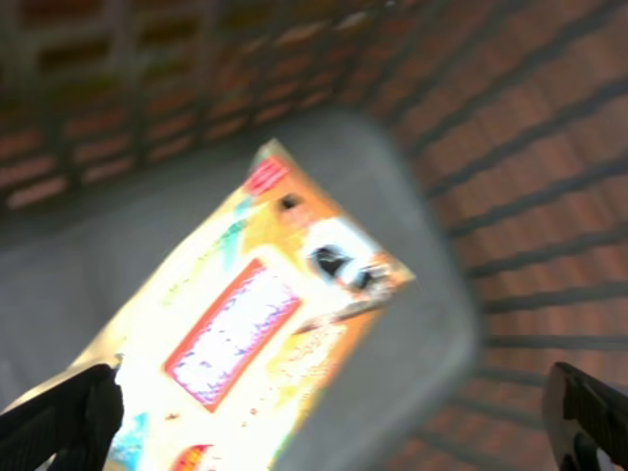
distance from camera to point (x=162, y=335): 0.25 m.
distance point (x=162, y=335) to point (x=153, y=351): 0.01 m.
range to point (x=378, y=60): 0.28 m.
